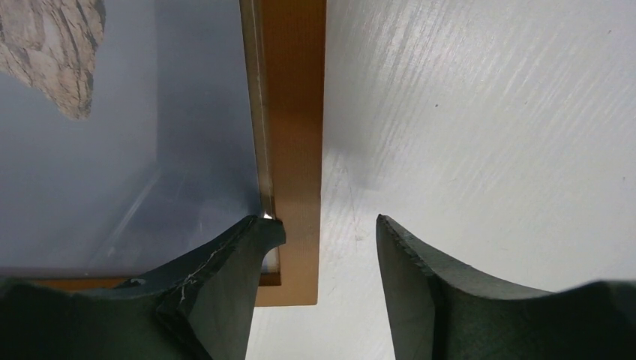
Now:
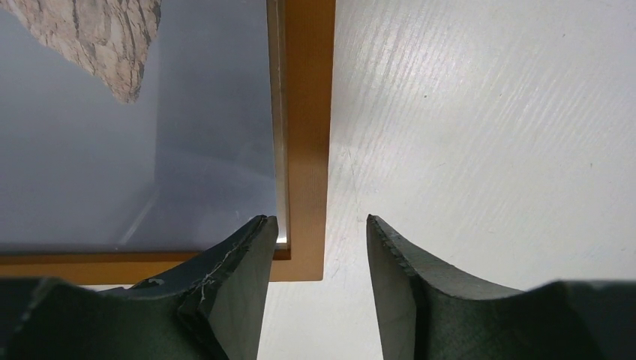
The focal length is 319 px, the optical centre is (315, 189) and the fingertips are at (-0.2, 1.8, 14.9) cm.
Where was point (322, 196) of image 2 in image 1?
[314, 221]
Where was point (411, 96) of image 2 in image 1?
[419, 105]
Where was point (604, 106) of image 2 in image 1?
out of view
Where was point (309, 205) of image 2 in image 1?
[300, 231]
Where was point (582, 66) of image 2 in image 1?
[627, 68]
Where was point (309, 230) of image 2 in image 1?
[300, 254]
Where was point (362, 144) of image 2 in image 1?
[361, 160]
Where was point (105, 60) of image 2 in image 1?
[43, 68]
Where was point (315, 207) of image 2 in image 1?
[306, 233]
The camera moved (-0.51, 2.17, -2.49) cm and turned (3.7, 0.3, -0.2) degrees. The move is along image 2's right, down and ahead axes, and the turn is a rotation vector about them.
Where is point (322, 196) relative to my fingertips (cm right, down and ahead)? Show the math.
Match in image 1: (314, 221)
Lens distortion: small
With the camera's turn undone = (314, 221) rotated by (-3.7, -0.3, 0.2) degrees = (312, 242)
Parallax in y = 242 − 196 = 46 px
Pixels from centre = 242 − 189 = 53 px
Depth = (focal length × move down − pixels from centre × move ahead) ÷ parallax = (319 × 2.17 − 53 × (-2.49)) ÷ 46 = (692.23 − (-131.97)) ÷ 46 = 824.2 ÷ 46 = 17.9 cm
Right of the camera = (x − centre x) × depth ÷ focal length = (322 − 315) × 17.9 ÷ 319 = 0.4 cm
Down from the camera = (y − centre y) × depth ÷ focal length = (196 − 189) × 17.9 ÷ 319 = 0.4 cm
From the fingertips = (right, down, depth) − fingertips = (0.4, 0.4, 17.9) − (-0.2, 1.8, 14.9) = (0.6, -1.4, 3.0) cm
Would closing now pinch that exact spot? no
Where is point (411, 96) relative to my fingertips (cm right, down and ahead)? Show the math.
Match in image 1: (419, 105)
Lens distortion: small
With the camera's turn undone = (419, 105) rotated by (-3.7, -0.3, 0.2) degrees = (416, 127)
Parallax in y = 127 − 96 = 31 px
Pixels from centre = 127 − 189 = -62 px
Depth = (focal length × move down − pixels from centre × move ahead) ÷ parallax = (319 × 2.17 − (-62) × (-2.49)) ÷ 31 = (692.23 − 154.38) ÷ 31 = 537.85 ÷ 31 = 17.4 cm
Right of the camera = (x − centre x) × depth ÷ focal length = (411 − 315) × 17.4 ÷ 319 = 5.2 cm
Down from the camera = (y − centre y) × depth ÷ focal length = (96 − 189) × 17.4 ÷ 319 = -5.1 cm
From the fingertips = (right, down, depth) − fingertips = (5.2, -5.1, 17.4) − (-0.2, 1.8, 14.9) = (5.4, -6.9, 2.5) cm
Would closing now pinch that exact spot? no
